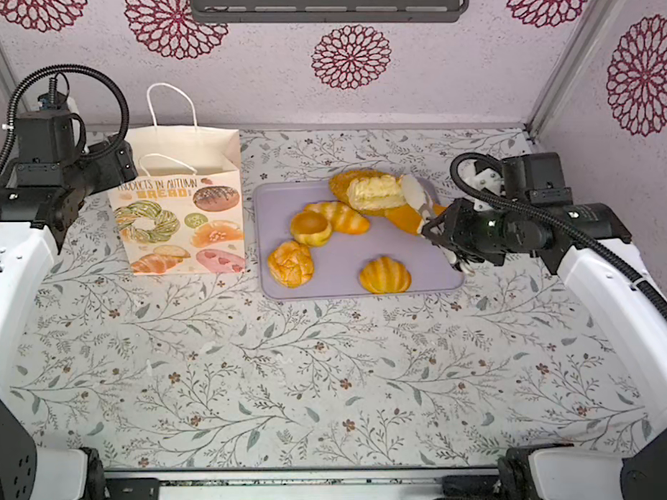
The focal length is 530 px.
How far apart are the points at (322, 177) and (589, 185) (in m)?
0.55
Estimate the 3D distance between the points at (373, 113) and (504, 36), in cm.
31.9
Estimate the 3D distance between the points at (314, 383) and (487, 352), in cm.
30.3
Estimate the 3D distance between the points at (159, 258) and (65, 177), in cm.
35.7
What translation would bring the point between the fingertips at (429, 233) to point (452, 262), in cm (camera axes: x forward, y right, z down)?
-8.0, 0.7, 3.2
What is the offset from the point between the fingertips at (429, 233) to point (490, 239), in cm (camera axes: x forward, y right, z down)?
-13.4, 3.6, -0.6
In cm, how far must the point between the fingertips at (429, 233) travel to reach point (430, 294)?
20.1
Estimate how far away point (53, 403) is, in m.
0.85
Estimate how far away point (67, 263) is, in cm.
101.5
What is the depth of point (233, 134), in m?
0.87
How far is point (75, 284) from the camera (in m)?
0.98
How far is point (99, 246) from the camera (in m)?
1.04
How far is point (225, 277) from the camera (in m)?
1.00
